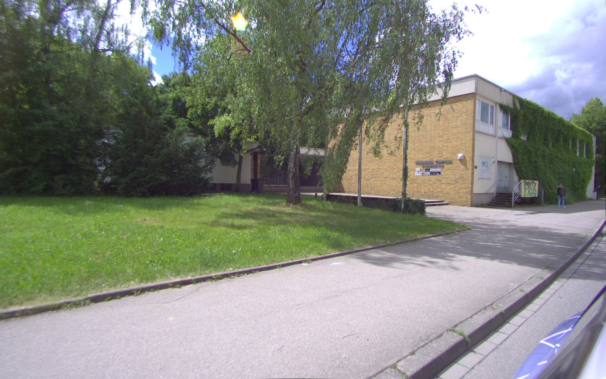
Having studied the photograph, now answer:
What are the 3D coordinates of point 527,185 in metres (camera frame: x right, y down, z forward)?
(15.87, 0.00, 21.74)

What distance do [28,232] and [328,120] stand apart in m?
7.79

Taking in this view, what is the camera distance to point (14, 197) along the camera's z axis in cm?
1334

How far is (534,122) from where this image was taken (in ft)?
87.2

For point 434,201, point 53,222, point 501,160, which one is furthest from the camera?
point 501,160

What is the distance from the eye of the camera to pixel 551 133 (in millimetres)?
28964

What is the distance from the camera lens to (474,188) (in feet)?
66.6

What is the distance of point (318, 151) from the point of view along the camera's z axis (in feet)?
33.8

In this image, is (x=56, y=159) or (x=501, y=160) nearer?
(x=56, y=159)

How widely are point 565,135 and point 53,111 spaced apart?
41.6 meters

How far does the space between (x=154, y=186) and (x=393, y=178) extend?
1756 centimetres

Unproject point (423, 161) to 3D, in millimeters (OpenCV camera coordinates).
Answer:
(9124, -1704, 23039)

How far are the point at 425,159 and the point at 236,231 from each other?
19.4 metres

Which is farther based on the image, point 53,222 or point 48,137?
point 48,137

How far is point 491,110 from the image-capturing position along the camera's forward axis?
22.0m

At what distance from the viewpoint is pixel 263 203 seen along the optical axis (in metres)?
13.9

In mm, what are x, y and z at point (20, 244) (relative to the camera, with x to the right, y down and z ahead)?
(-4497, 909, 5071)

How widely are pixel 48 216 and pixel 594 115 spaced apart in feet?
201

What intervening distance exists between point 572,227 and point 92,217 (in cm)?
1527

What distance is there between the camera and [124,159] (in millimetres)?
15545

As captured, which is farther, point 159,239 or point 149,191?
point 149,191

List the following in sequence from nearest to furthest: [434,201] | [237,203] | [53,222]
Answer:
1. [53,222]
2. [237,203]
3. [434,201]

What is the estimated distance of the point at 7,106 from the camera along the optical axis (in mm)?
13541
